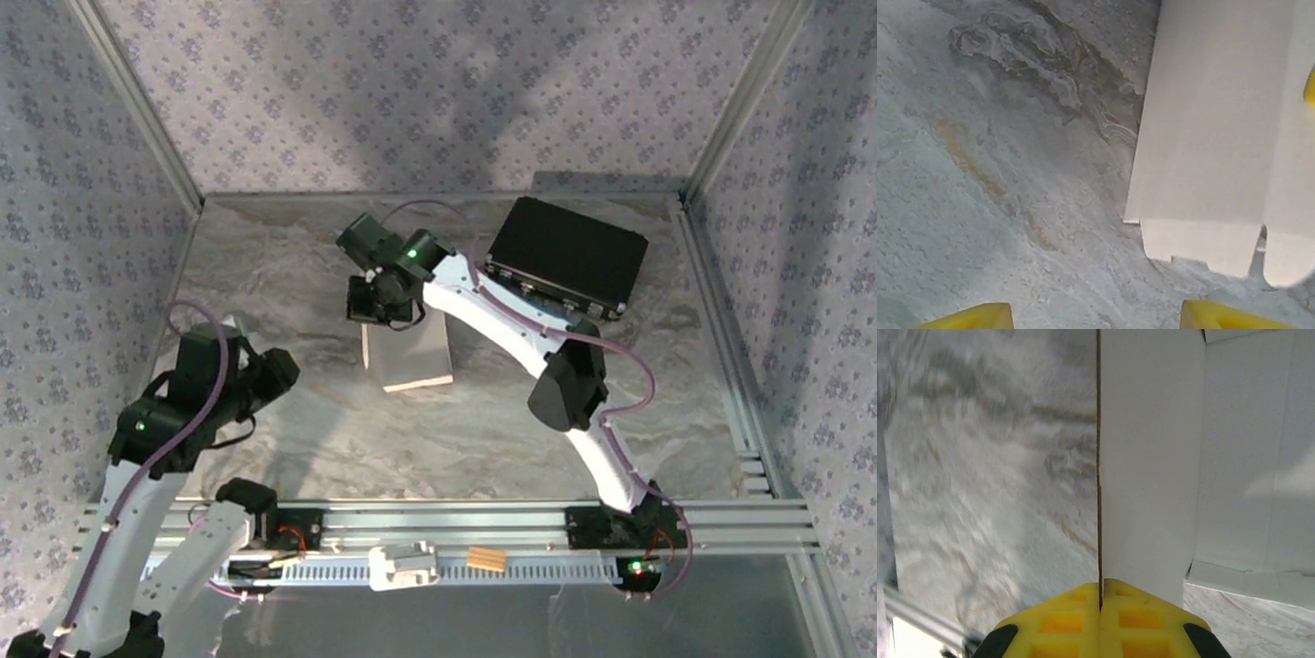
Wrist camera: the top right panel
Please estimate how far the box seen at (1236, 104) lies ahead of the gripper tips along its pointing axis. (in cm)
16.4

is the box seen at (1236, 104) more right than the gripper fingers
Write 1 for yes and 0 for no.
1

